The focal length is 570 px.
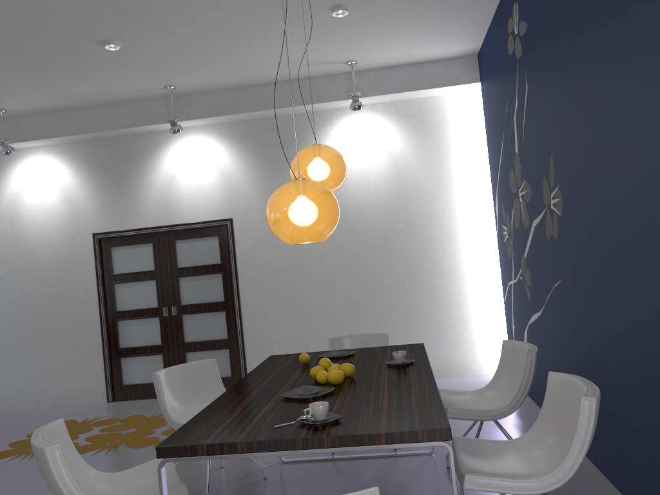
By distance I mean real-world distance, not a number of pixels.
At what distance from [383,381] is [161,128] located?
493cm

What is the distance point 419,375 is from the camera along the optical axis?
3.02 metres

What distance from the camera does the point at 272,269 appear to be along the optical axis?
264 inches

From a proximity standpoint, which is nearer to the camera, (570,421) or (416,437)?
(416,437)

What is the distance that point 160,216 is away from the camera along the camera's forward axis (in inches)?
271

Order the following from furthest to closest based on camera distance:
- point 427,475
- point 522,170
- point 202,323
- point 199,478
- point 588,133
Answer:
1. point 202,323
2. point 522,170
3. point 199,478
4. point 427,475
5. point 588,133

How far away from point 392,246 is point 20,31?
4135 millimetres

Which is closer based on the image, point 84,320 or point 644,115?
point 644,115

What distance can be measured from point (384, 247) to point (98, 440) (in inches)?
139

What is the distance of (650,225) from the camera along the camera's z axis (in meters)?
2.46

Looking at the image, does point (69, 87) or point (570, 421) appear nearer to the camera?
point (570, 421)

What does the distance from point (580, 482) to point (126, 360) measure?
5.33m

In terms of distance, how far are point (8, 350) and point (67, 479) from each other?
559cm

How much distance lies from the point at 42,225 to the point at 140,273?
1396mm

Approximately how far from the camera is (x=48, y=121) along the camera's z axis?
674cm

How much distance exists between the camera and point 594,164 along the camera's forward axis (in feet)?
9.99

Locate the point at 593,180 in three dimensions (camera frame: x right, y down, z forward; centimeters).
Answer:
(142, -36, 309)

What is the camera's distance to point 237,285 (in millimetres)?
6746

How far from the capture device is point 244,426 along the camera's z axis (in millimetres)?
2370

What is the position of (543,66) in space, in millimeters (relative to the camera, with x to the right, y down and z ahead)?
(1417, -1207, 3803)

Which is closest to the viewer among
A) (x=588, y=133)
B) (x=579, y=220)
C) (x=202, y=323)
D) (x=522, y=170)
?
(x=588, y=133)

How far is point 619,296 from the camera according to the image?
113 inches

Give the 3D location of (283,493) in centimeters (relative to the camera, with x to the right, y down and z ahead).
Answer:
(-30, 155, 361)
